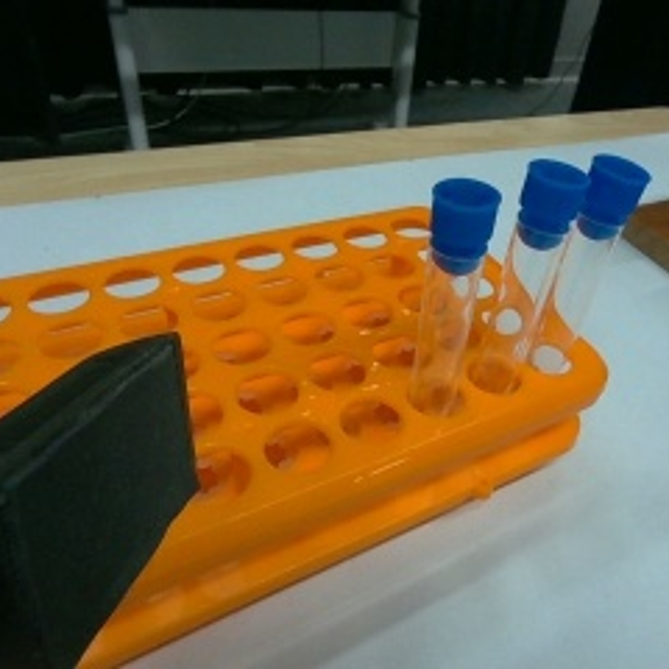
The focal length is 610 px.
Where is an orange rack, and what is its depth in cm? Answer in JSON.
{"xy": [333, 466], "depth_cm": 15.9}
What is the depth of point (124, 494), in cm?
7.2
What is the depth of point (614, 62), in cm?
139.9
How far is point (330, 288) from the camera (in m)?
0.23
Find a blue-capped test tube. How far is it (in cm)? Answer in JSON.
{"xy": [464, 213], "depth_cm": 13.8}
